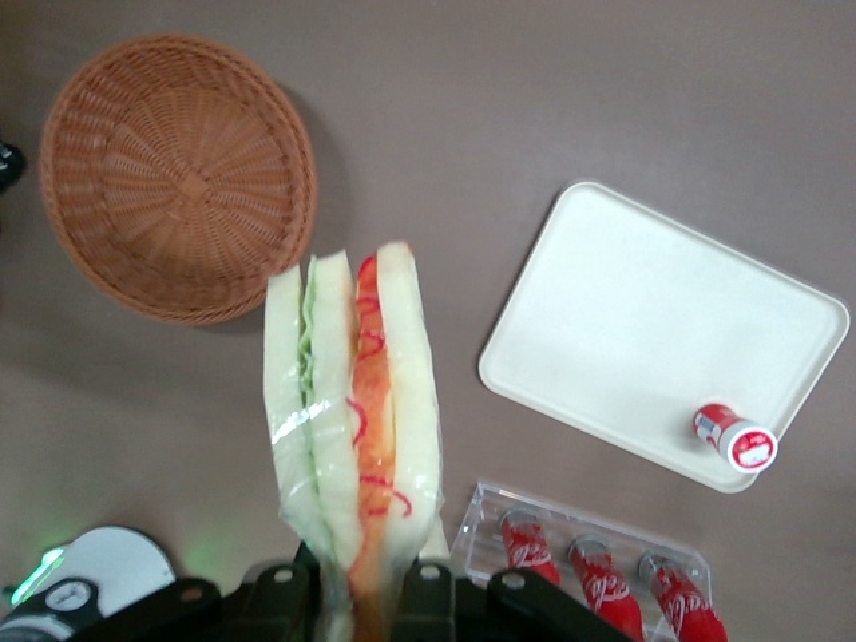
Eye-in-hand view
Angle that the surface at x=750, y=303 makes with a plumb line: 89 deg
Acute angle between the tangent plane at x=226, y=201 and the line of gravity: 89 deg
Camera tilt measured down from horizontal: 80 deg
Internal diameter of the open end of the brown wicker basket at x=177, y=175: 27.1 centimeters
